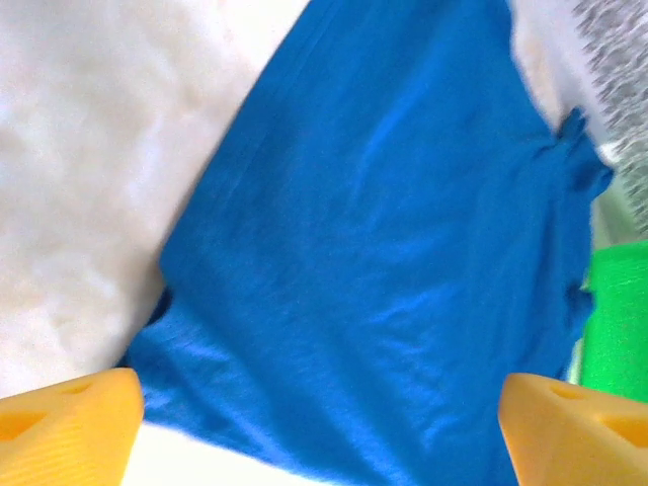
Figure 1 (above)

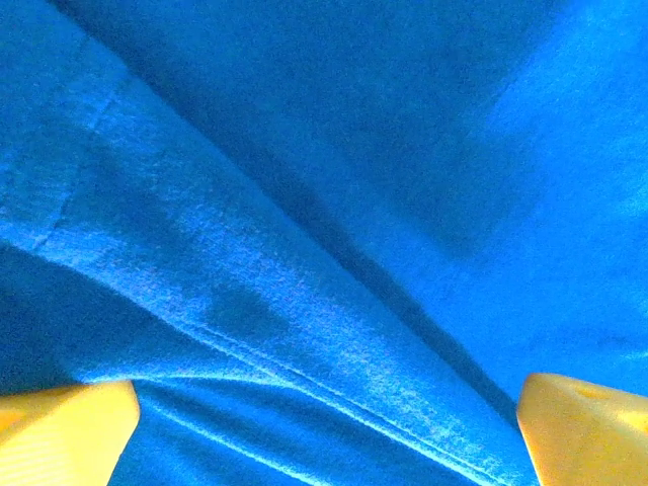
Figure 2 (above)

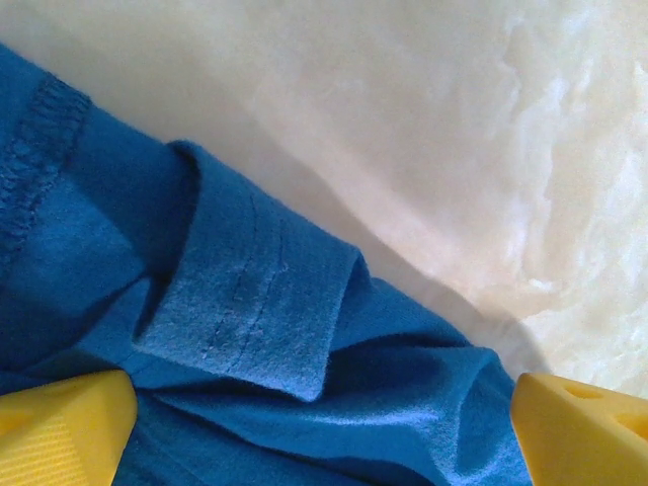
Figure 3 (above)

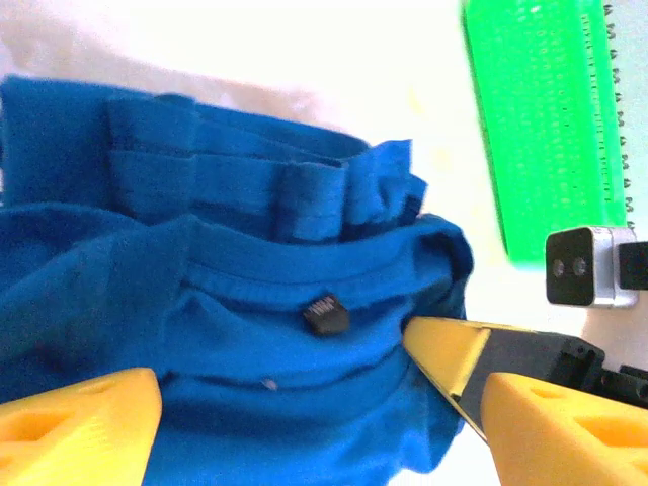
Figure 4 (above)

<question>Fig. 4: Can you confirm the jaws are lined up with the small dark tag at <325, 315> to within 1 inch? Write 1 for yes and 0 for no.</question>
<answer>1</answer>
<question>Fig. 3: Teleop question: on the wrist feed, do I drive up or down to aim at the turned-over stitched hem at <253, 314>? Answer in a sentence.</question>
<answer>That's a move up.</answer>
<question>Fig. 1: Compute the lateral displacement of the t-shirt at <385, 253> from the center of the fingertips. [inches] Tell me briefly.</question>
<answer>Probably 1.8 inches to the right.</answer>
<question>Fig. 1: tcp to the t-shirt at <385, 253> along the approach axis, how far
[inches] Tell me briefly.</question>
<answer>Estimated 7.4 inches.</answer>
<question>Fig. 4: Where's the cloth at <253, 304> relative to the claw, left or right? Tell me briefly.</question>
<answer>The cloth at <253, 304>? left.</answer>
